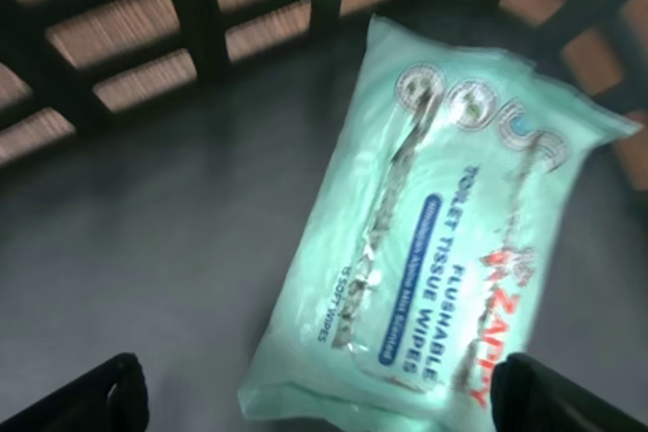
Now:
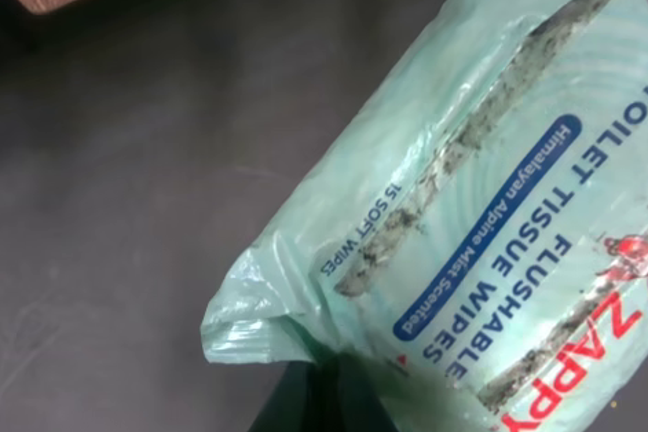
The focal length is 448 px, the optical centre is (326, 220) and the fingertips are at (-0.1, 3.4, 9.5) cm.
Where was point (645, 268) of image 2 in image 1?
[509, 267]
